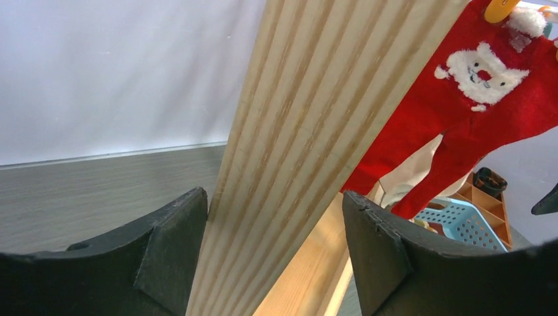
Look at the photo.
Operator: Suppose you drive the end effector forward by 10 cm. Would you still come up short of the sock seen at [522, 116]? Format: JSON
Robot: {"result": false}
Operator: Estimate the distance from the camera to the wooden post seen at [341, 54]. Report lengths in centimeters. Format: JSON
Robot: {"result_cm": 8.6}
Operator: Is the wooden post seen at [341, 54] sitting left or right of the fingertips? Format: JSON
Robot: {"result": "right"}
